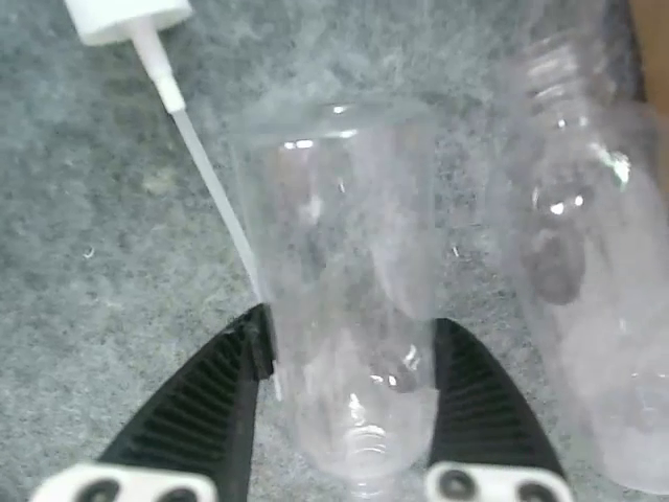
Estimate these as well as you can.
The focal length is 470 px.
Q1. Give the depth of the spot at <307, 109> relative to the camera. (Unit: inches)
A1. 4.8 in

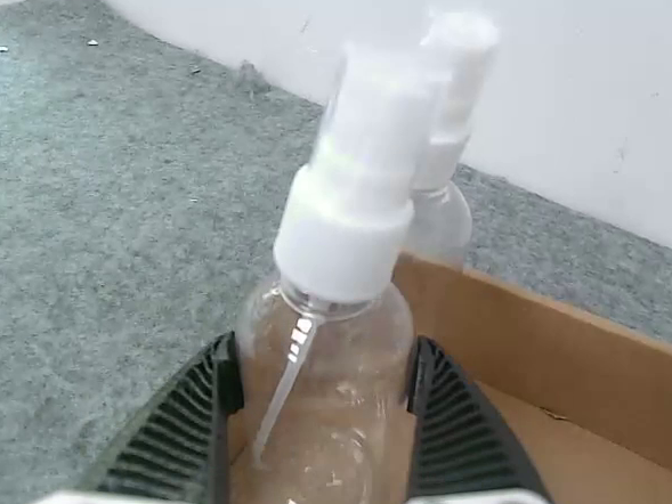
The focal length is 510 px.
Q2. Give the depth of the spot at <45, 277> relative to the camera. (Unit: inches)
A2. 9.6 in

